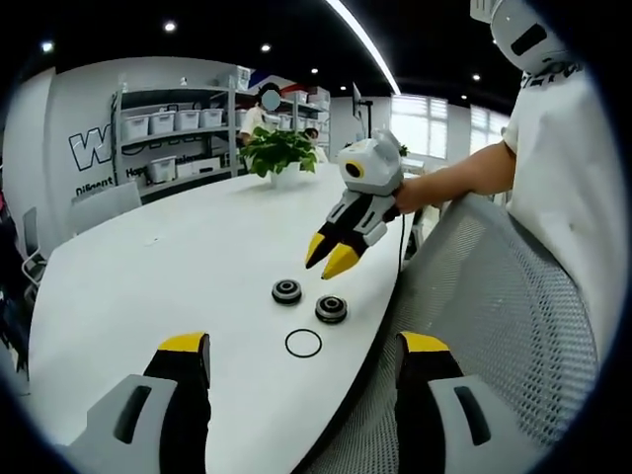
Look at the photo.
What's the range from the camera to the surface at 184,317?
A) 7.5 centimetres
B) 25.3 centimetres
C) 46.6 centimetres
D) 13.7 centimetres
B
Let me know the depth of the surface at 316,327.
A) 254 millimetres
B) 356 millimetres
A
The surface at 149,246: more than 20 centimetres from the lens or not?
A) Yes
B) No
A
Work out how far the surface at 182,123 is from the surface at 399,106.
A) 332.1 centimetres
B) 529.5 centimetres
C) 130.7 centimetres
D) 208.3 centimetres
B
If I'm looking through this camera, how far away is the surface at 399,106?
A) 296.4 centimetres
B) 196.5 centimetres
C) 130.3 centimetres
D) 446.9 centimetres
D
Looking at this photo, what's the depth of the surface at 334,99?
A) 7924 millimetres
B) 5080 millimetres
B
